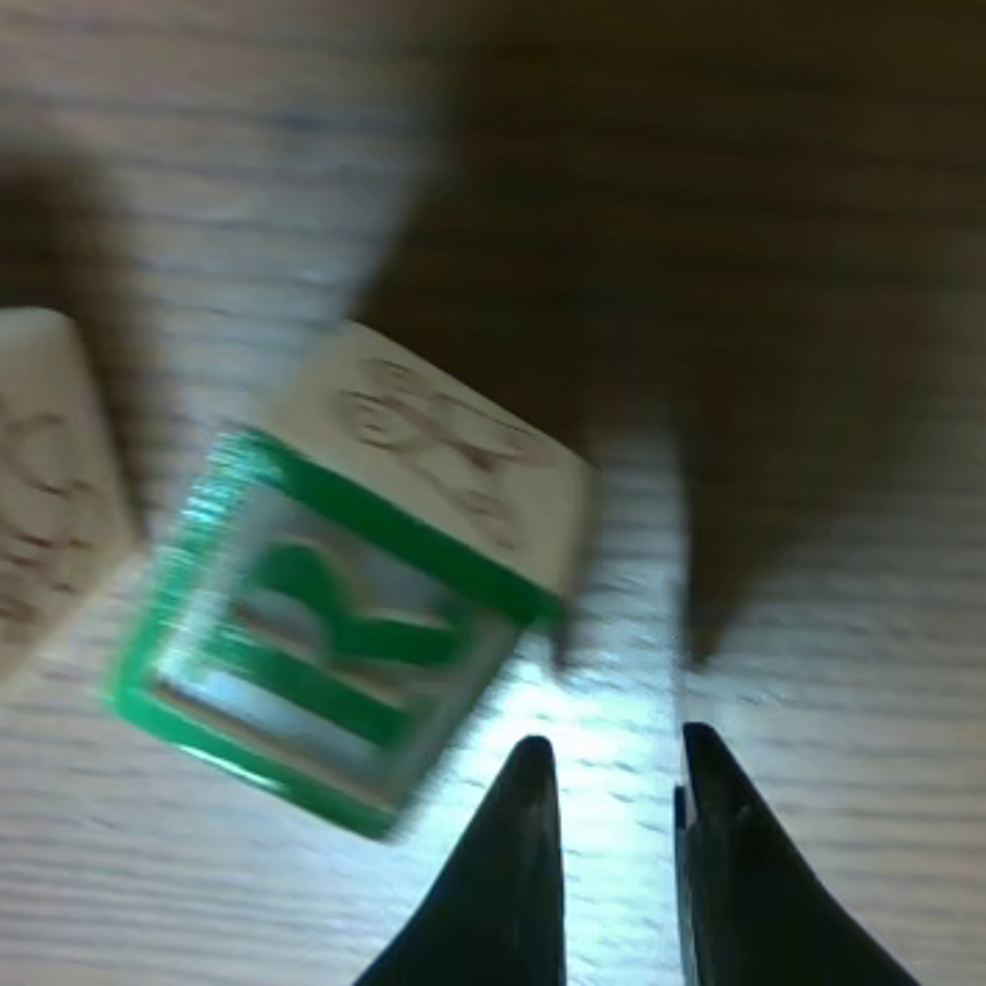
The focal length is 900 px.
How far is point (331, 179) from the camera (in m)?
0.09
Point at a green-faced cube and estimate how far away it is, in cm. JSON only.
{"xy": [365, 565], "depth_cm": 7.0}
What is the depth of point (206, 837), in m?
0.12
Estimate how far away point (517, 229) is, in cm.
8.8
